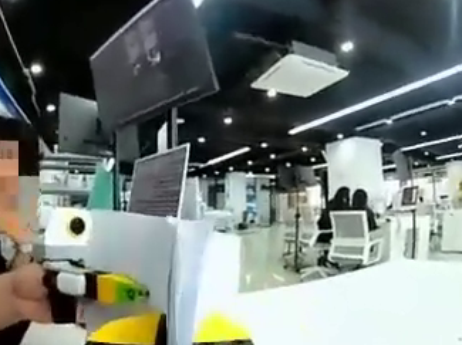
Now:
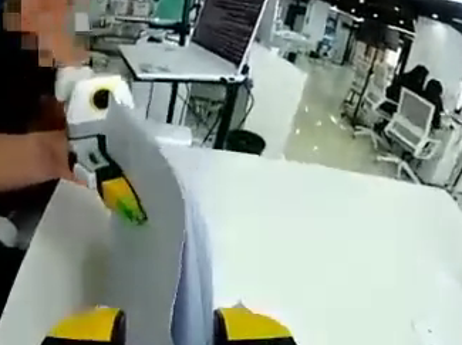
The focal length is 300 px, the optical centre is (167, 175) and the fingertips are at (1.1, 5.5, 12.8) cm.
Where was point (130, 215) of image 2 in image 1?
[130, 293]
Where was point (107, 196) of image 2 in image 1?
[102, 290]
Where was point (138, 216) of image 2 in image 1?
[140, 290]
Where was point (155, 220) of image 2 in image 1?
[153, 290]
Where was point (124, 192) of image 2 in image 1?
[121, 278]
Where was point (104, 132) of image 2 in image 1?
[81, 255]
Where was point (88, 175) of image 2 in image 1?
[76, 278]
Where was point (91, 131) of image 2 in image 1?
[68, 255]
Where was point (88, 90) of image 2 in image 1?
[63, 219]
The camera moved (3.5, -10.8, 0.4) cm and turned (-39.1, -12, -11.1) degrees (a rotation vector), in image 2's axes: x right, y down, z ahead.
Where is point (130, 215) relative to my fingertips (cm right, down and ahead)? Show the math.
Same point in image 1: (130, 293)
Lens distortion: small
Corrected for the turn = (130, 293) rotated by (39.1, 12, 11.1) degrees = (194, 77)
Shift in y = 77 - 215 = -138 px
Pixels from centre = 77 - 175 = -98 px
Depth = (focal length * move down - pixels from centre * move ahead) / shift = (300 * (-10.8) - (-98) * 0.4) / (-138) = (-3240 - (-39.2)) / (-138) = -3200.8 / (-138) = 23.2 cm
Right of the camera = (x - centre x) * depth / focal length = (130 - 167) * 23.2 / 300 = -2.9 cm
Down from the camera = (y - centre y) * depth / focal length = (215 - 175) * 23.2 / 300 = 3.1 cm
Offset = (right, down, depth) - fingertips = (-2.9, 3.1, 23.2) - (1.1, 5.5, 12.8) = (-4.0, -2.4, 10.4) cm
Would closing now pinch that exact spot? no
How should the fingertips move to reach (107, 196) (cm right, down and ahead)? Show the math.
Same point in image 1: (102, 290)
Lens distortion: significant, but it mostly cancels in the depth
Corrected for the turn = (102, 290) rotated by (39.1, 12, 11.1) degrees = (168, 69)
Shift in y = 69 - 196 = -127 px
Pixels from centre = 69 - 175 = -106 px
Depth = (focal length * move down - pixels from centre * move ahead) / shift = (300 * (-10.8) - (-106) * 0.4) / (-127) = (-3240 - (-42.4)) / (-127) = -3197.6 / (-127) = 25.2 cm
Right of the camera = (x - centre x) * depth / focal length = (107 - 167) * 25.2 / 300 = -5.0 cm
Down from the camera = (y - centre y) * depth / focal length = (196 - 175) * 25.2 / 300 = 1.8 cm
Offset = (right, down, depth) - fingertips = (-5.0, 1.8, 25.2) - (1.1, 5.5, 12.8) = (-6.1, -3.7, 12.4) cm
Would closing now pinch that exact spot? no
